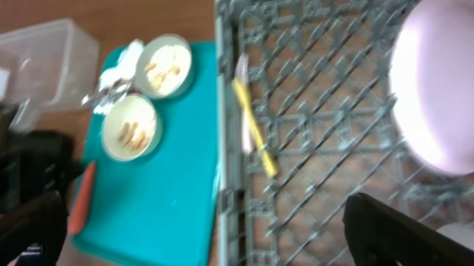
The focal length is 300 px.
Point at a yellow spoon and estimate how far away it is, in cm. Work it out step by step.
Pixel: (243, 96)
Endpoints: (237, 79), (274, 176)
Span in the image = √((274 - 237)² + (176 - 79)²) = 104 px
True span ≈ 15.4 cm
Depth = focal length × true span / span in the image = 300 × 15.4 / 104 = 44.4 cm
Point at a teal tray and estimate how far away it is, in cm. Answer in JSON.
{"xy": [153, 201], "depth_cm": 53.6}
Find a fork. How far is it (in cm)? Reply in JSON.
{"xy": [241, 71], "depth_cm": 49.1}
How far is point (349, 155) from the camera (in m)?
0.421
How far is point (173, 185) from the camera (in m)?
0.529
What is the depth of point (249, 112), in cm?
45.7
